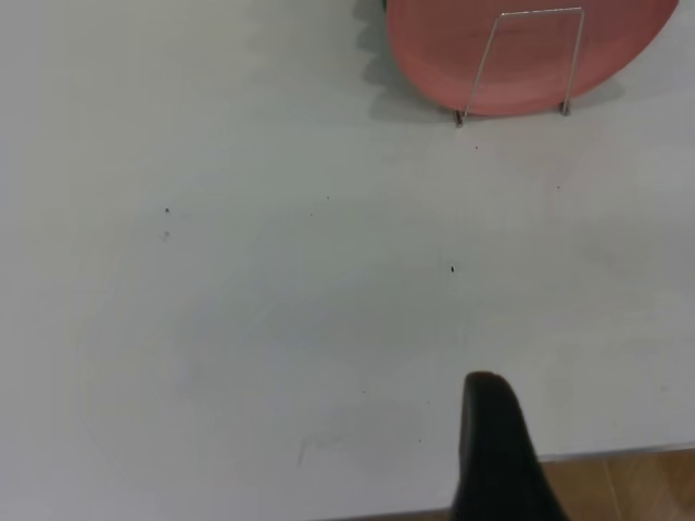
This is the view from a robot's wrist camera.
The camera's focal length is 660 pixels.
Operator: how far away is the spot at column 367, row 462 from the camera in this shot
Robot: ~41.2 centimetres
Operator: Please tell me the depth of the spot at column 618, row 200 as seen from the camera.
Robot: ~48.9 centimetres
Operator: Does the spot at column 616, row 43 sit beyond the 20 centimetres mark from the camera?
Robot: yes
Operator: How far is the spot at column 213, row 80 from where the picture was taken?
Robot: ~55.7 centimetres
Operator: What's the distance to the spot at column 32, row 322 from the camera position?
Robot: ~46.4 centimetres
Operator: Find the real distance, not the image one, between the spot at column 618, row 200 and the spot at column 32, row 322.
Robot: ~42.5 centimetres
